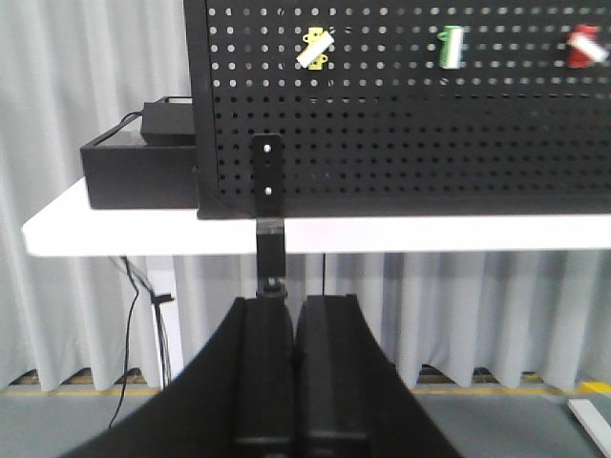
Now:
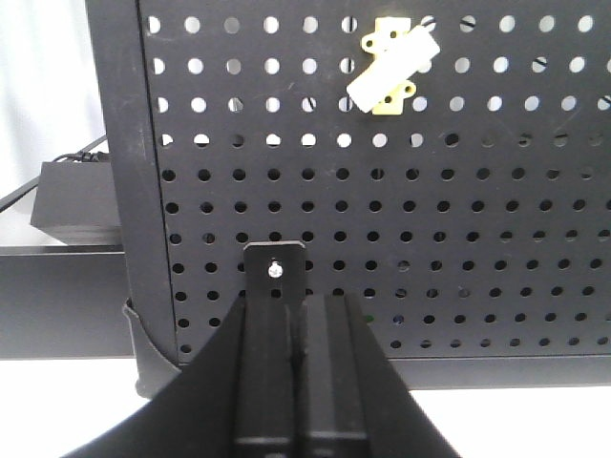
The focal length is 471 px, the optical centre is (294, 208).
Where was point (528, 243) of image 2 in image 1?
[386, 134]
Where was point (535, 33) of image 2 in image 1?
[377, 34]
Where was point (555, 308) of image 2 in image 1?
[403, 170]
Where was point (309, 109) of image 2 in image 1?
[281, 68]
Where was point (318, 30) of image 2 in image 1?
[284, 32]
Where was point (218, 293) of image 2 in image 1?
[239, 161]
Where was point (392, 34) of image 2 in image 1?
[315, 34]
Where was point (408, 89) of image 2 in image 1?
[324, 58]
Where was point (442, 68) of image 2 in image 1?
[339, 49]
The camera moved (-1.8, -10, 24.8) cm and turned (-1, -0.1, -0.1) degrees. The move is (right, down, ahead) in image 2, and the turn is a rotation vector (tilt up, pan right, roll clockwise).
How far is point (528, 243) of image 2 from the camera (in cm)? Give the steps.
Same point in image 1: (386, 134)
Lens distortion: small
Corrected for the turn = (386, 134) rotated by (1, 0.1, 0.1) degrees = (387, 126)
Parallax in x = 387 - 528 = -141 px
Pixels from centre = 387 - 294 = 93 px
Depth = (focal length × move right - pixels from centre × move ahead) / parallax = (471 × (-1.8) - 93 × 24.8) / (-141) = (-847.8 - 2306.4) / (-141) = -3154.2 / (-141) = 22.4 cm
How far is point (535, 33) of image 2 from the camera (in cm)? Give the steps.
Same point in image 1: (377, 34)
Lens distortion: small
Corrected for the turn = (377, 34) rotated by (1, 0.1, 0.1) degrees = (379, 25)
Parallax in x = 379 - 535 = -156 px
Pixels from centre = 379 - 294 = 85 px
Depth = (focal length × move right - pixels from centre × move ahead) / parallax = (471 × (-1.8) - 85 × 24.8) / (-156) = (-847.8 - 2108) / (-156) = -2955.8 / (-156) = 18.9 cm
